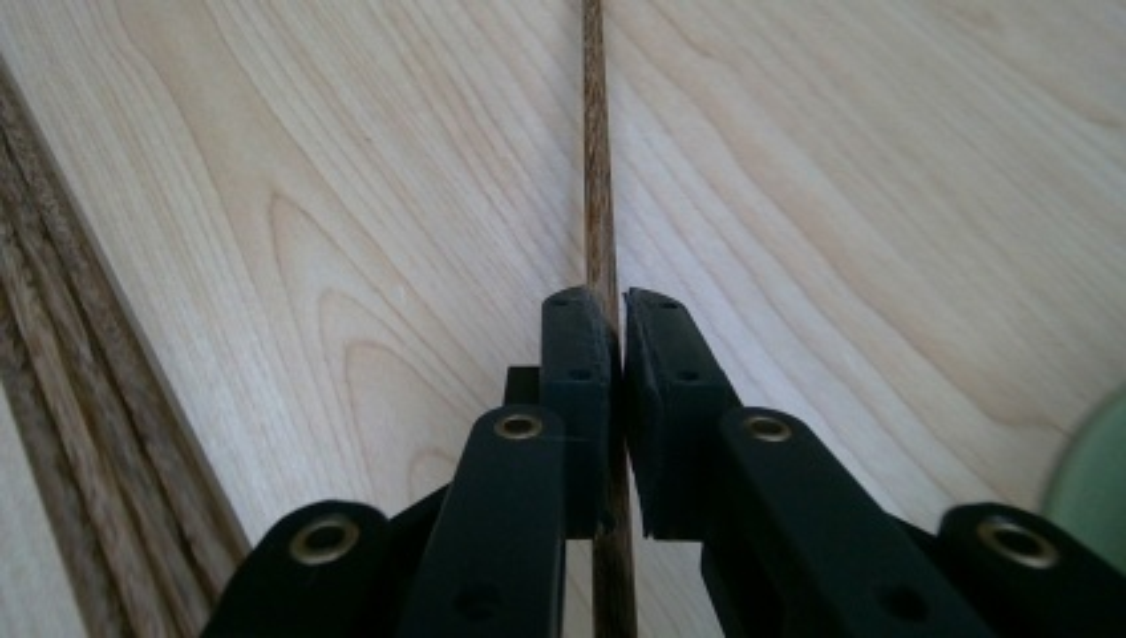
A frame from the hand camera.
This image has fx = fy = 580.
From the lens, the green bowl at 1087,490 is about 0.128 meters away.
